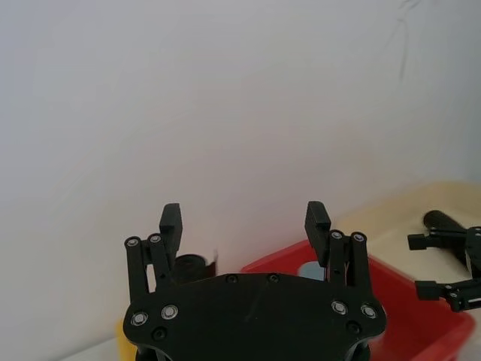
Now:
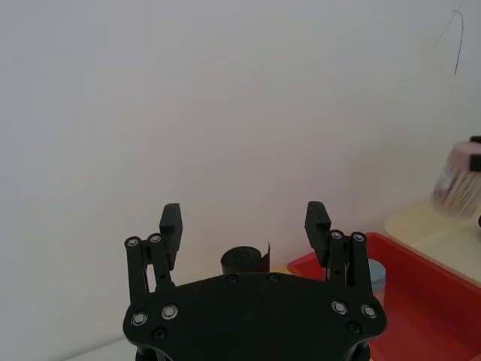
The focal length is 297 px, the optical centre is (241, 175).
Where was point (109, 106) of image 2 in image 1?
[8, 99]
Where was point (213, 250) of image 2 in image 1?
hidden
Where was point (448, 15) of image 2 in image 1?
[378, 24]
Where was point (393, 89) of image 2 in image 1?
[329, 92]
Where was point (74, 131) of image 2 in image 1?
out of view
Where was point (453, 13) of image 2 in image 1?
[382, 23]
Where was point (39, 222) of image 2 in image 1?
out of view
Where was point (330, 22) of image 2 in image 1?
[266, 21]
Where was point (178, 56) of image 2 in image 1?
[96, 45]
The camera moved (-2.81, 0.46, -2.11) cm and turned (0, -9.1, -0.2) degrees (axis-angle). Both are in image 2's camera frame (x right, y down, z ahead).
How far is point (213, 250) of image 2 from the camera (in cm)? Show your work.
In image 1: hidden, so can't triangulate
Depth by eye ≈ 44.1 cm
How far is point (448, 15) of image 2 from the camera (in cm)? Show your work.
In image 1: (378, 24)
Lens distortion: small
With the camera's turn undone = (378, 24) rotated by (0, 9.1, 0.2) degrees = (441, 10)
Parallax in x = 441 - 448 = -7 px, too small to triangulate
Depth by eye ≈ 50.5 cm
